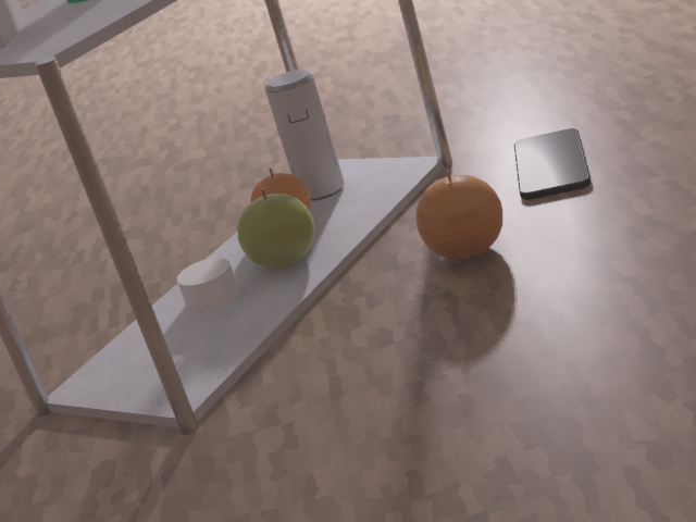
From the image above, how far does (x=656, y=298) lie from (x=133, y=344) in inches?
18.66

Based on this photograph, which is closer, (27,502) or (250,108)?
(27,502)

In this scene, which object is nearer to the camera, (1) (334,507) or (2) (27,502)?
(1) (334,507)

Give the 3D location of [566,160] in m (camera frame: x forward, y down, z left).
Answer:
(1.224, -0.103, -0.223)

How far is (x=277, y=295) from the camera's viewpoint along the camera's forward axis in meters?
1.122

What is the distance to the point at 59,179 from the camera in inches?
64.24

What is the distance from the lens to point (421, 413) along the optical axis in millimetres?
902

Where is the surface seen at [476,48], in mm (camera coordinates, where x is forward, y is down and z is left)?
(1661, -295, -179)

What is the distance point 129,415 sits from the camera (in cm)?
100.3

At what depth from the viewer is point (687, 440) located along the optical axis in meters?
0.790

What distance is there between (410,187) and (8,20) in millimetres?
479

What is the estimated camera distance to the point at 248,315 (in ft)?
3.610

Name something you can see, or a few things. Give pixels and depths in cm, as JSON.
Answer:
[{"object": "can", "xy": [305, 132], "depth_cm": 126.2}, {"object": "cap", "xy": [208, 285], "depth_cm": 111.8}, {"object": "phone", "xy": [550, 164], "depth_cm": 122.4}]

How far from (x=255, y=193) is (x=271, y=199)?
8.5 centimetres

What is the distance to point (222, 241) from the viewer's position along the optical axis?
129.4 cm

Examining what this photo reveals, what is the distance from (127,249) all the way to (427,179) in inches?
18.51

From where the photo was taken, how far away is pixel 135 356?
108.9 cm
